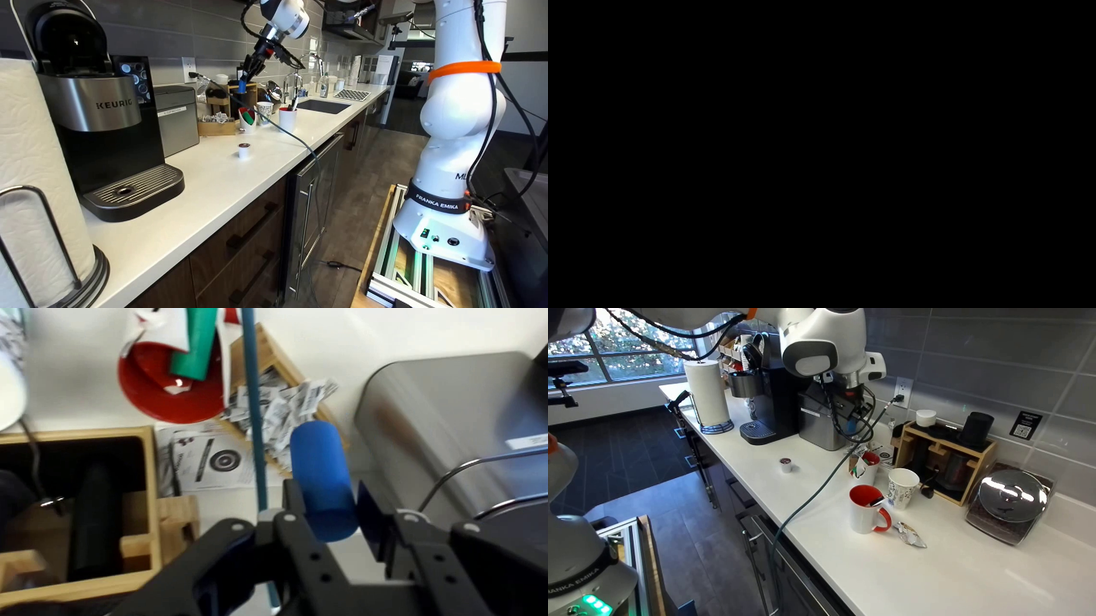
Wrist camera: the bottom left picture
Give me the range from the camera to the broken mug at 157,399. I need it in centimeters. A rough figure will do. 27
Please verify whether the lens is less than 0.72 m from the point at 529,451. Yes
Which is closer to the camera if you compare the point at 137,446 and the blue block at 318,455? blue block at 318,455
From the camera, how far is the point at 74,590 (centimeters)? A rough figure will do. 27
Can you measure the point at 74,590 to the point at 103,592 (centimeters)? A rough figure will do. 2
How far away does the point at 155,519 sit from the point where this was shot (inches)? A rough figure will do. 13
